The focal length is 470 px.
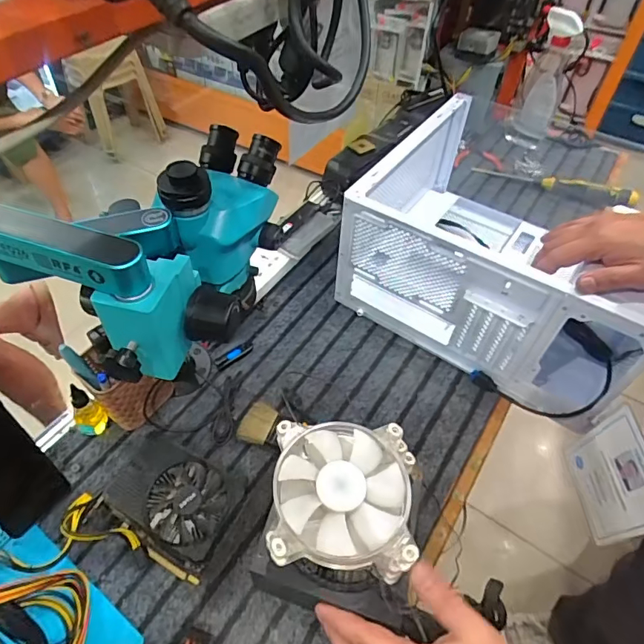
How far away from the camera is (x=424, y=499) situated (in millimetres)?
582

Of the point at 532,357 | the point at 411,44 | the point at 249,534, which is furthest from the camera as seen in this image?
the point at 411,44

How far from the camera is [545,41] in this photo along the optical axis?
1.023m

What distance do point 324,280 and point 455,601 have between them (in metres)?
0.515

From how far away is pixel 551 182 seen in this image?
0.977 m

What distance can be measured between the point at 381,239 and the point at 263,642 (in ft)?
1.563

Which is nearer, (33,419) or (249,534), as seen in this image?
(249,534)

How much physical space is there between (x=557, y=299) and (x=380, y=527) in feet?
1.022

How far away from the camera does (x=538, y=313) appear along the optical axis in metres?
0.560

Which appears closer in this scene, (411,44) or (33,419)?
(33,419)

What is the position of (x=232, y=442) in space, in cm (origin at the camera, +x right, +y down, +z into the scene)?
(-11.8, 15.6, 61.3)

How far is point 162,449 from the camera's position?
566 mm

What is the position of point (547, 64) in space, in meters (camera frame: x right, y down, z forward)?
(0.467, -0.540, 0.990)

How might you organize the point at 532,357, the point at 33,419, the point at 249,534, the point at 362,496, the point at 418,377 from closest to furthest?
the point at 362,496 < the point at 249,534 < the point at 532,357 < the point at 418,377 < the point at 33,419

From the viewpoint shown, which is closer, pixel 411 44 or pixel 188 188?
pixel 188 188

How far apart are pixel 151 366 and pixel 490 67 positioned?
996 mm

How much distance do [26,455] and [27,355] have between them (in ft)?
2.314

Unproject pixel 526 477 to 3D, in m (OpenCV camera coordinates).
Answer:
(0.600, 0.457, 1.471)

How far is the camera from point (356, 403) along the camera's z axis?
663 millimetres

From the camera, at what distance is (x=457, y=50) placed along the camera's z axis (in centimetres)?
100.4

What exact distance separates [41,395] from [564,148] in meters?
1.384

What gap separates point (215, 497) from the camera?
1.799 ft

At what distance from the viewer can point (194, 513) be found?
0.529 m
